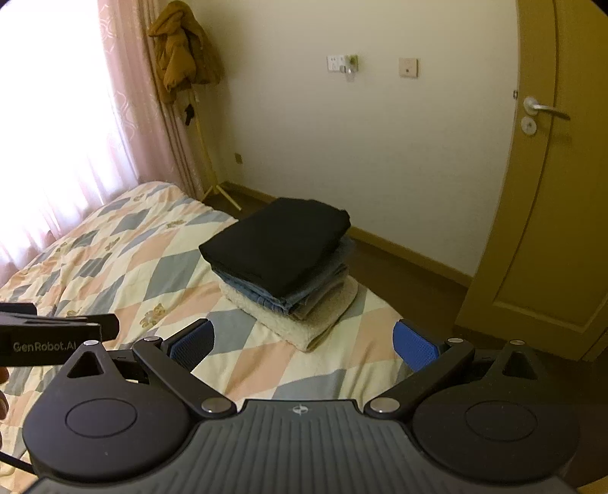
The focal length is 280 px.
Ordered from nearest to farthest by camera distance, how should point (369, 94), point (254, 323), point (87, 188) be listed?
point (254, 323), point (369, 94), point (87, 188)

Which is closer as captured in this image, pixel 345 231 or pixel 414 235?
pixel 345 231

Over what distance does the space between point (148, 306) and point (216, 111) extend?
1.79 meters

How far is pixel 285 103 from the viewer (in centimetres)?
153.0

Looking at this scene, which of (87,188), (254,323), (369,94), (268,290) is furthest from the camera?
(87,188)

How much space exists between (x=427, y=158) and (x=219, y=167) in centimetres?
174.8

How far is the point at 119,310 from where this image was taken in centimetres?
69.0

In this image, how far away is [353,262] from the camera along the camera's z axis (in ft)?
5.52

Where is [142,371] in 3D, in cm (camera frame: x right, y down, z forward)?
(-5.3, 3.7, 7.9)

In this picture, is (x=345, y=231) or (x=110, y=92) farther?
(x=110, y=92)

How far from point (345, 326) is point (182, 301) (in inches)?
16.71

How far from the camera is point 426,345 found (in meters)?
0.10

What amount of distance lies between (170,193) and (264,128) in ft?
2.90

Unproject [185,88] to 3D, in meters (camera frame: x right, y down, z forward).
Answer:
(-0.802, -1.168, 1.577)

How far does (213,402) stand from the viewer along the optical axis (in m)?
0.06

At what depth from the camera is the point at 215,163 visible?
2274 millimetres

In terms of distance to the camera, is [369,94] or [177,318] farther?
[369,94]

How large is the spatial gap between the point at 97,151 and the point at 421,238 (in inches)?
84.26

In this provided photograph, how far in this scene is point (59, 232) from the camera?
1.43 m

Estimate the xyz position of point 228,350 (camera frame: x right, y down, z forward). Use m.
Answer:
(-0.160, 0.193, 0.580)

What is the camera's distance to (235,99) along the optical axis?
68.74 inches

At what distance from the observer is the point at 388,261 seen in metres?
1.65

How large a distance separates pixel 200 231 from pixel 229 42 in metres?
1.46
